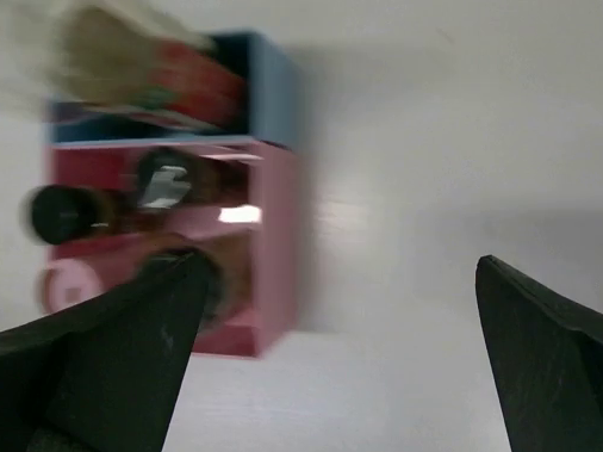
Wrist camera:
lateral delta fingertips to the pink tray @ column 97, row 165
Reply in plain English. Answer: That's 8.3 inches to the left.
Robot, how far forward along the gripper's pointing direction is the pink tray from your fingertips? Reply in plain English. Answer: The pink tray is 7.5 inches ahead.
